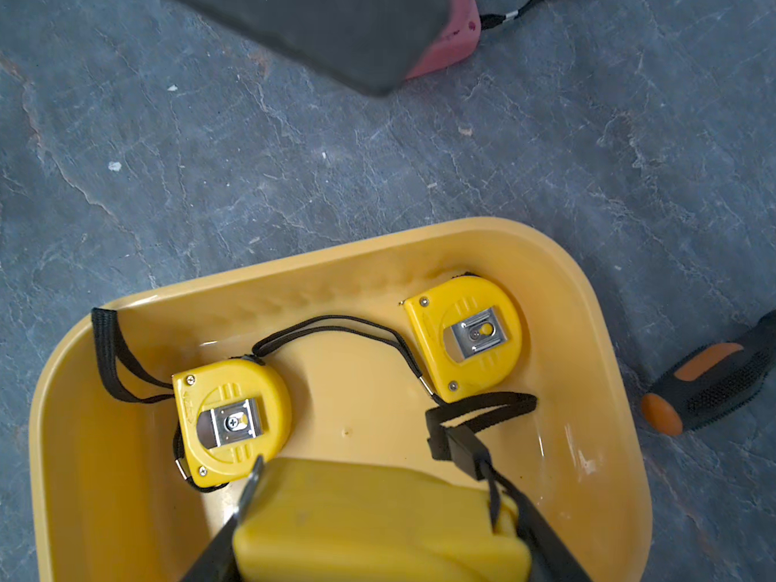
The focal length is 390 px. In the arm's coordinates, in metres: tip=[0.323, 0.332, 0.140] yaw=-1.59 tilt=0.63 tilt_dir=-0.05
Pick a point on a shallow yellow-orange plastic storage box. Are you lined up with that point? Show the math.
Shallow yellow-orange plastic storage box: pixel (125, 524)
Spot straight below the gripper: (382, 528)
Error right in the image ≈ -0.122 m
Error up in the image ≈ -0.032 m
Image right, in the arm's axes = (cos(yaw), sin(yaw)) = (cos(-1.59), sin(-1.59)) = (-0.019, -1.000)
Image up, in the arm's axes = (-sin(yaw), cos(yaw)) = (1.000, -0.019)
Move = error right * image right + error up * image up = -0.122 * (-0.019, -1.000) + (-0.032) * (1.000, -0.019) = (-0.030, 0.123) m
Target = tip + move = (0.323, 0.332) + (-0.030, 0.123) = (0.293, 0.455) m
Distance to move = sqrt((-0.030)^2 + 0.123^2) = 0.127 m
Lined up (within 0.02 m)? 0.127 >= 0.02, so no
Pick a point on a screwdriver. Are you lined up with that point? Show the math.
Screwdriver: pixel (715, 381)
Spot straight below the gripper: (382, 528)
Error right in the image ≈ 0.170 m
Error up in the image ≈ 0.033 m
Image right, in the arm's axes = (cos(yaw), sin(yaw)) = (cos(-1.59), sin(-1.59)) = (-0.019, -1.000)
Image up, in the arm's axes = (-sin(yaw), cos(yaw)) = (1.000, -0.019)
Move = error right * image right + error up * image up = 0.170 * (-0.019, -1.000) + 0.033 * (1.000, -0.019) = (0.030, -0.171) m
Target = tip + move = (0.323, 0.332) + (0.030, -0.171) = (0.353, 0.161) m
Distance to move = sqrt(0.030^2 + (-0.171)^2) = 0.174 m
Lined up (within 0.02 m)? 0.174 >= 0.02, so no
